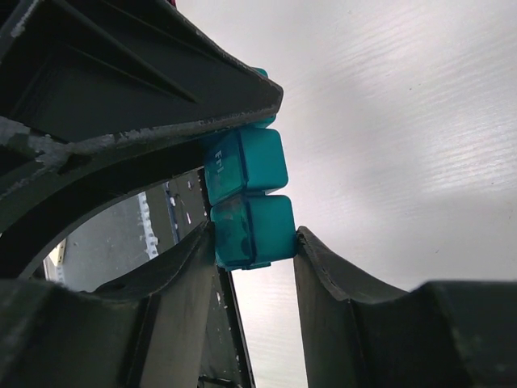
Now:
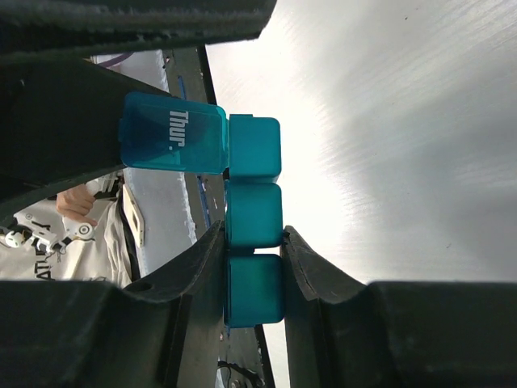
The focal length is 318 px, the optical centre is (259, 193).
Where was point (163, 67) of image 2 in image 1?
hidden
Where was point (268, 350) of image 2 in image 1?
[249, 356]
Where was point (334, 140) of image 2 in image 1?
[340, 170]
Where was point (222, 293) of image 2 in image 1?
on the gripper
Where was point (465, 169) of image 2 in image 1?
[451, 199]
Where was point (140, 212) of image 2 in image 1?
hidden
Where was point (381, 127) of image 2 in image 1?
[385, 164]
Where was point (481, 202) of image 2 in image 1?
[461, 222]
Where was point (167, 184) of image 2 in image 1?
hidden
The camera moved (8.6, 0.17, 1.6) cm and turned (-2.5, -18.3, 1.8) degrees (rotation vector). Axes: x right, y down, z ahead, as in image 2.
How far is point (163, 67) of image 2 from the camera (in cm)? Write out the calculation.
In image 1: hidden, so can't triangulate
Depth ≈ 43.2 cm
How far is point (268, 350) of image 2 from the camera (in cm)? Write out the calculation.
In image 1: (249, 356)
Lens distortion: small
Corrected for the turn = (249, 356) rotated by (2.5, 18.3, -1.8) degrees = (357, 344)
Parallax in x = 357 - 268 = 89 px
Pixels from centre = 357 - 259 = 98 px
Depth = (focal length × move right - pixels from centre × move ahead) / parallax = (318 × 8.6 - 98 × 1.6) / 89 = (2734.8 - 156.8) / 89 = 2578 / 89 = 29.0 cm
